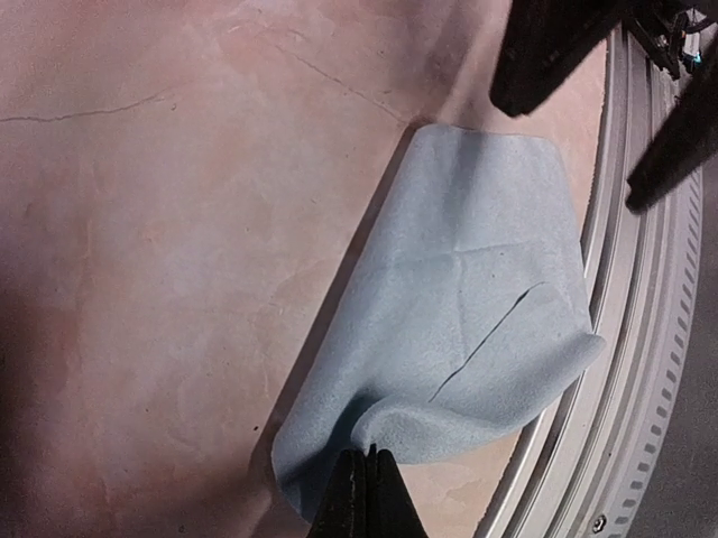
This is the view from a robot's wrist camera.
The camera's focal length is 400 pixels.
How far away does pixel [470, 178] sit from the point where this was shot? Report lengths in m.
0.123m.
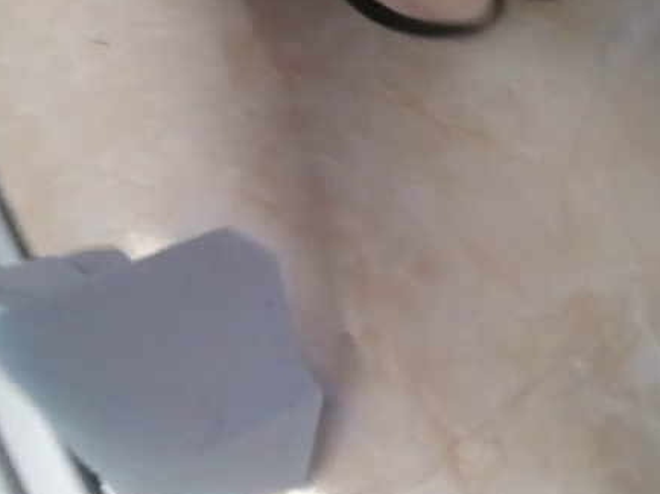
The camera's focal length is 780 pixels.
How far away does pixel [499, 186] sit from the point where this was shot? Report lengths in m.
0.240m.
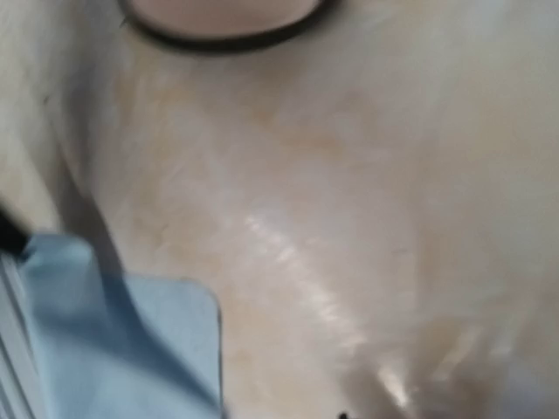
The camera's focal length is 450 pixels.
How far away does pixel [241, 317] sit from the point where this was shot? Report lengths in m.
0.143m.
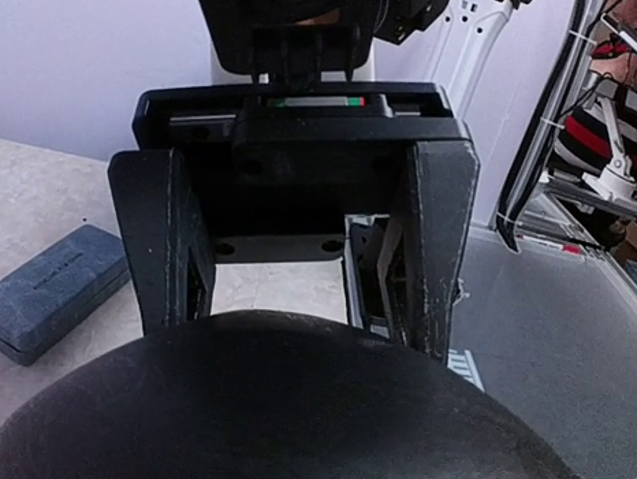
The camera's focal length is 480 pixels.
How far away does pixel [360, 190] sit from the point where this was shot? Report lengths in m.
0.155m.
